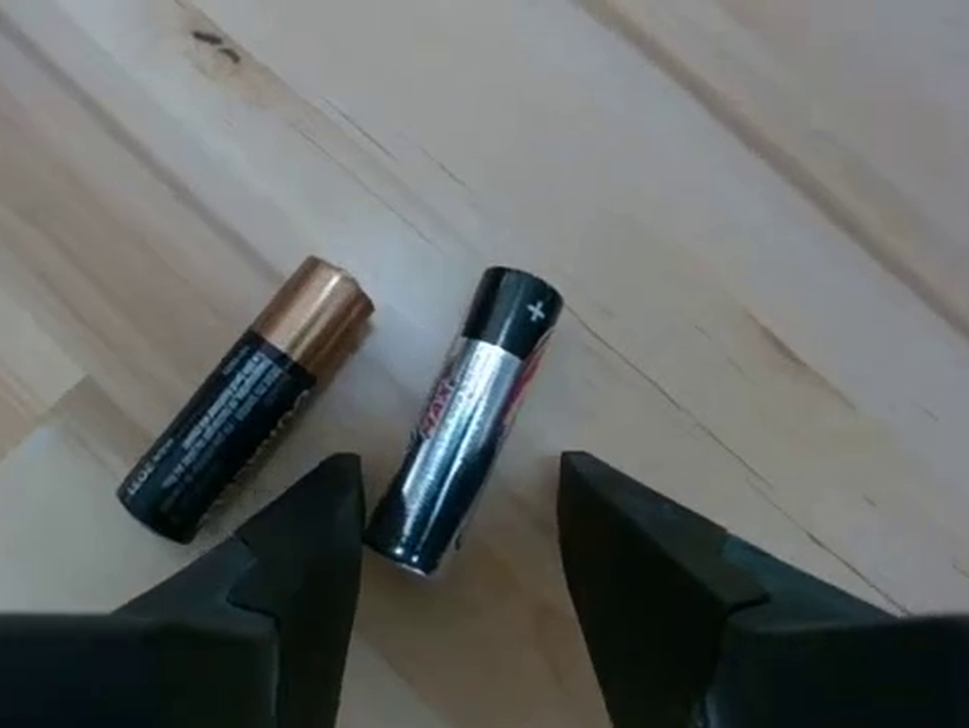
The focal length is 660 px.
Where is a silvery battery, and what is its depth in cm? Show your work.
Position in the image: (464, 415)
Endpoints: (397, 565), (533, 276)
Apparent size = sqrt((533 - 397)^2 + (565 - 276)^2) = 319 px
Physical size: about 5.0 cm
Distance = focal length * physical size / apparent size = 660 * 5.0 / 319 = 10.3 cm
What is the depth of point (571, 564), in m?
0.099
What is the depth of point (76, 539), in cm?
11.3
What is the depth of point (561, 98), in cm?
12.9
